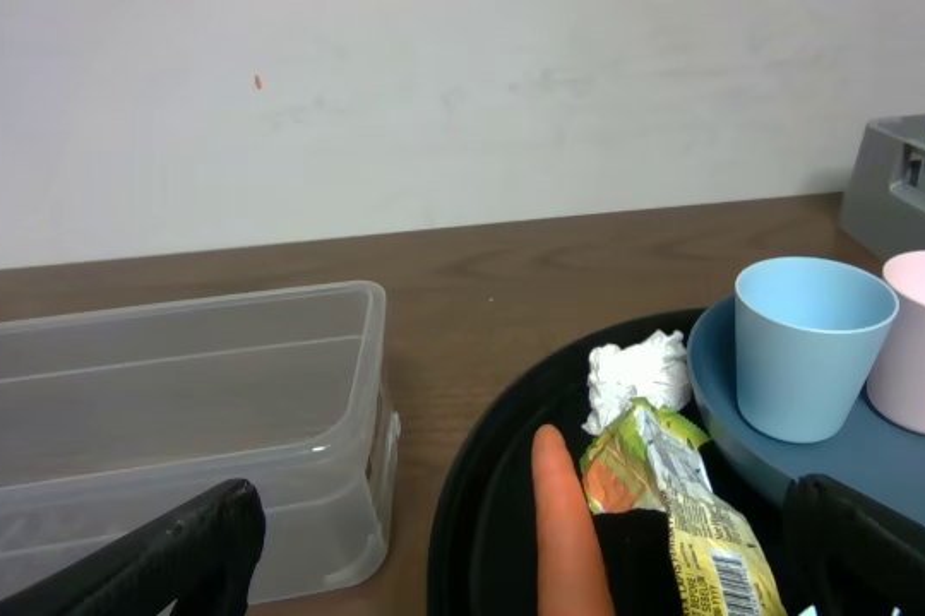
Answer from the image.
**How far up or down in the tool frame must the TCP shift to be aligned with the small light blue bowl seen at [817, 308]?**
The up/down move of the end effector in its own frame that lines it up with the small light blue bowl seen at [817, 308] is 6.5 cm down.

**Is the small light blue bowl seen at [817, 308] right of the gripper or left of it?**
From the hand's current position, the small light blue bowl seen at [817, 308] is to the right.

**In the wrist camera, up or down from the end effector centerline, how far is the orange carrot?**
Measured in the wrist cam image, the orange carrot's vertical distance from the end effector's aim line is 12.6 cm down.

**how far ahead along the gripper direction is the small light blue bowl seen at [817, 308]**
The along-axis distance from the fingertips to the small light blue bowl seen at [817, 308] works out to 21.1 cm.

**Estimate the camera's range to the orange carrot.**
The z-distance from the camera to the orange carrot is 22.1 cm.

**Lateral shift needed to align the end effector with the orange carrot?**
The lateral shift required before the jaws line up with the orange carrot is 2.0 cm right.

